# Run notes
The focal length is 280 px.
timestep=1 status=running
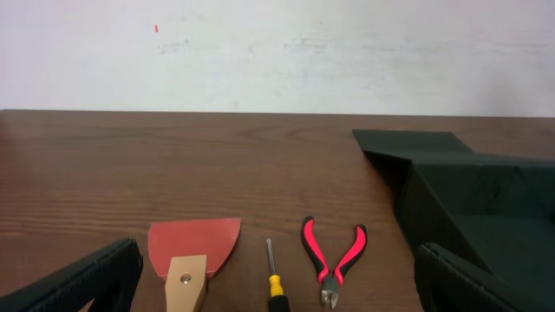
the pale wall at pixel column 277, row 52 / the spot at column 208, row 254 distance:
0.459 meters
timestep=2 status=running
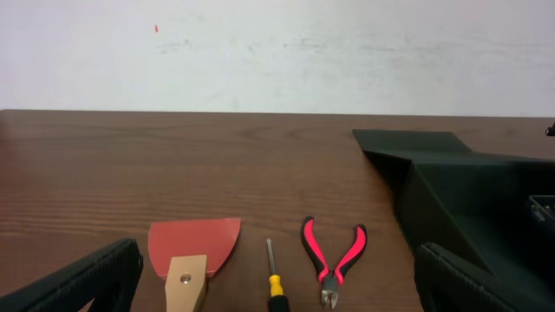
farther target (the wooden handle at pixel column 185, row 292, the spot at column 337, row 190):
The spot at column 337, row 190
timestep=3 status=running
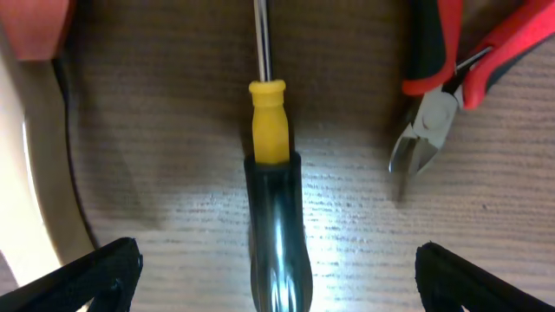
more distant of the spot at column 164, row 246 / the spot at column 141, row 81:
The spot at column 164, row 246
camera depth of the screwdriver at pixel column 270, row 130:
0.085 meters
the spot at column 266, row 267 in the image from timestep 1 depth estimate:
0.286 meters
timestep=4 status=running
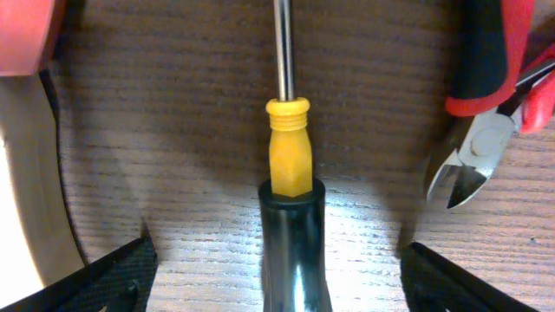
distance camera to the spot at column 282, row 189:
0.074 meters
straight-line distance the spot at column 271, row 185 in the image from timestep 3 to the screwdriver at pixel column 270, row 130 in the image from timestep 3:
0.017 meters
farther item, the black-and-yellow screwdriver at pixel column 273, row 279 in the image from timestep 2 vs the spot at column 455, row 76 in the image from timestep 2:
The spot at column 455, row 76 in the image from timestep 2
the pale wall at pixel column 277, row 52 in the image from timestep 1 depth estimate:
0.603 meters
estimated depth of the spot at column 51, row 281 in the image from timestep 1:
0.063 meters
